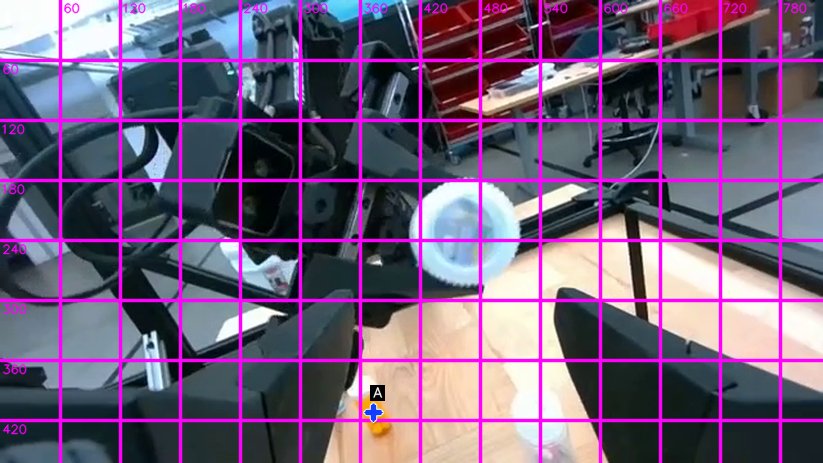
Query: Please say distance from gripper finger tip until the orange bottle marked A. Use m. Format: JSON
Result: {"result_m": 0.346}
